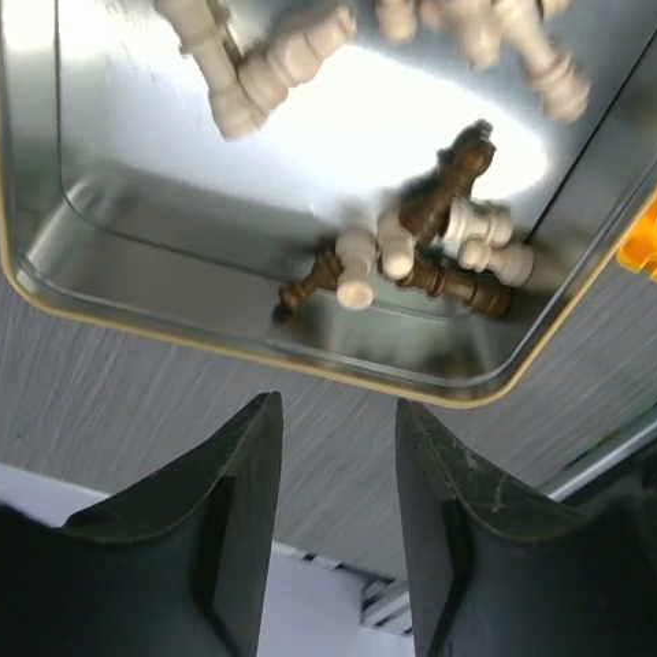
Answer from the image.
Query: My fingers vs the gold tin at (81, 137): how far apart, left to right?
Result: 9.2 cm left
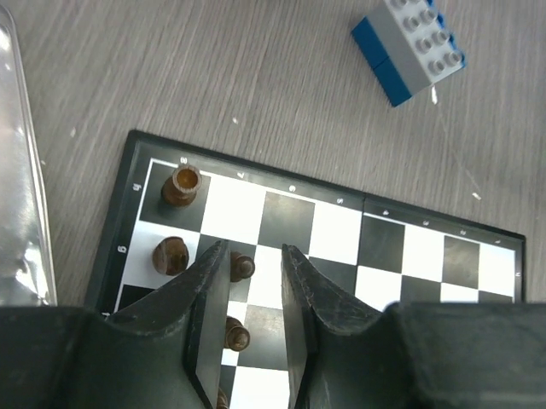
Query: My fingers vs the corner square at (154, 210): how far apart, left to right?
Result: 5.0 cm left
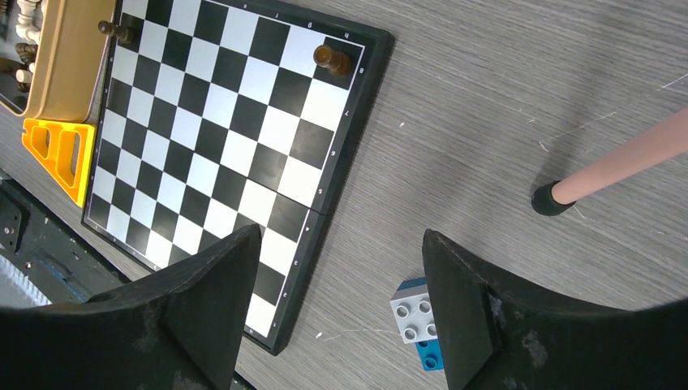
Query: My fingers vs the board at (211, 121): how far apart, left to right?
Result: 11.7 cm left
